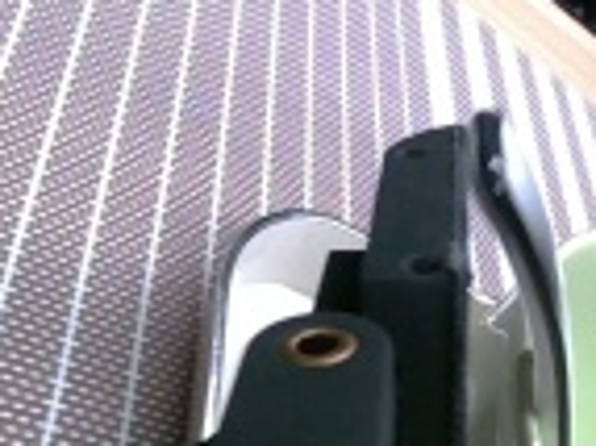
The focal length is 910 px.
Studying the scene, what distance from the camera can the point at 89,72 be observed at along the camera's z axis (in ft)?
0.684

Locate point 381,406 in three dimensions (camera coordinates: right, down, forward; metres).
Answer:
(0.006, 0.012, 0.063)

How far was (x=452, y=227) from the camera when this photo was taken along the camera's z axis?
81 mm

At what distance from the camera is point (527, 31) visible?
15.55 inches

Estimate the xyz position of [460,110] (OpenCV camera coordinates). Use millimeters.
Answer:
(57, -39, 310)

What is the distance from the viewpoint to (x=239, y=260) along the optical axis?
179 mm

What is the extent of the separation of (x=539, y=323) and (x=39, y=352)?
0.319ft

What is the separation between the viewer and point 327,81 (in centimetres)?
26.7

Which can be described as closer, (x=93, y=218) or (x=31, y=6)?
(x=93, y=218)

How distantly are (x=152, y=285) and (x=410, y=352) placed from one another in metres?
0.117

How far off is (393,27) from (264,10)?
63 mm

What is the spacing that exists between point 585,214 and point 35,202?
8.57 inches

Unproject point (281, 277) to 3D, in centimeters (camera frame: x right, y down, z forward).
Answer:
(-0.3, 1.1, 20.3)

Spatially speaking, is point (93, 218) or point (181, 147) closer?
point (93, 218)

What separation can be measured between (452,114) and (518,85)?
0.066 meters

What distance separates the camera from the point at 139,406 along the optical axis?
17.2 centimetres

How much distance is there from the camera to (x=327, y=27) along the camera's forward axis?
0.283 metres

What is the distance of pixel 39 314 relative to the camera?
169 millimetres

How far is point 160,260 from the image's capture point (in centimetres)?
19.2
